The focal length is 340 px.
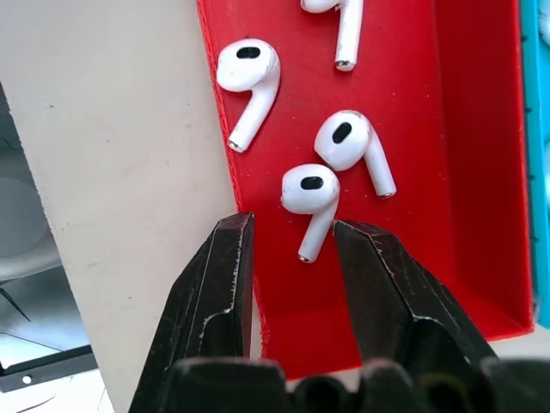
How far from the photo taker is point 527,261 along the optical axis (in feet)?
0.30

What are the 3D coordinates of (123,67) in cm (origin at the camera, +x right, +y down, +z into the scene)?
(-4.9, -4.5, 11.1)

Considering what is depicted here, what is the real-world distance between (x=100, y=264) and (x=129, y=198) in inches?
1.03

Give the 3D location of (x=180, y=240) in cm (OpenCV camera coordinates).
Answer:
(-3.2, 1.2, 12.0)

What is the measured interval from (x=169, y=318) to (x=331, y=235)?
71mm

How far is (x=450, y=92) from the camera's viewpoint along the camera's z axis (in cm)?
10.9

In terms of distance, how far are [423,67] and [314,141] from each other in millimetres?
44

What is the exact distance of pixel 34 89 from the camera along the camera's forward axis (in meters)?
0.11

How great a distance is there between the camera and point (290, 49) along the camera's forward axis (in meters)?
0.11

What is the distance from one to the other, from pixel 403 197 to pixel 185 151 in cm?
7.7

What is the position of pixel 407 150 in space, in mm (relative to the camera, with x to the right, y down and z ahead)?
(47, -19, 116)

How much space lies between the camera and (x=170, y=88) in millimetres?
113

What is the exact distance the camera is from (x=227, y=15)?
0.354ft

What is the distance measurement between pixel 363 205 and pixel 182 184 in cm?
6.3

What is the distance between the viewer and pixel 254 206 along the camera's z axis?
0.12 metres

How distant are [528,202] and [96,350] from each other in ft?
0.49

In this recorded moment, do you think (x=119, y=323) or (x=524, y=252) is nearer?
(x=524, y=252)

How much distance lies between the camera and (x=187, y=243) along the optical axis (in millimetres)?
120

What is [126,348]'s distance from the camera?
0.12 meters
